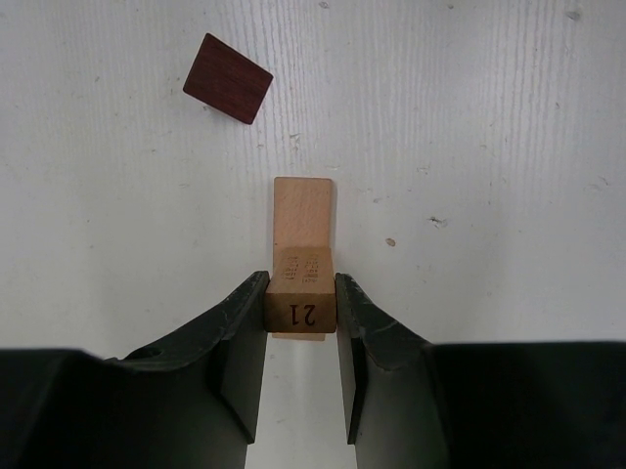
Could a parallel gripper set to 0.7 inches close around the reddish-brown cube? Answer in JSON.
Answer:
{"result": false}
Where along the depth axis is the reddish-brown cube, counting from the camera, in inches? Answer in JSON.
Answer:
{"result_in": 7.5}
